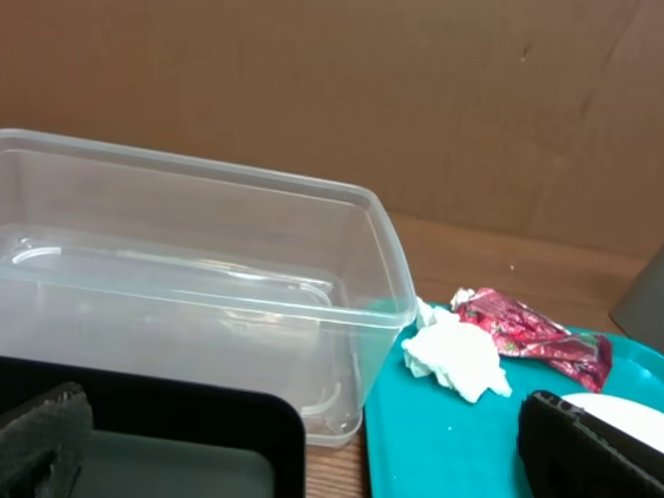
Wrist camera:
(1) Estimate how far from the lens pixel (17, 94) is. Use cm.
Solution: 55.1 centimeters
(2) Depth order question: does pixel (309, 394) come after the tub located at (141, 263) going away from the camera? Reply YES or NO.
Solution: NO
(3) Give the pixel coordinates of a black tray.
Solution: (210, 436)
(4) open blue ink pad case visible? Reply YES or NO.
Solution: NO
